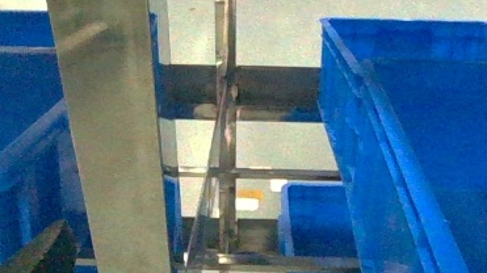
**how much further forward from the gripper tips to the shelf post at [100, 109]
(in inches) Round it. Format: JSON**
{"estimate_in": 4}

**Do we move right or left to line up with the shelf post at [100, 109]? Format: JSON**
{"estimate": "left"}

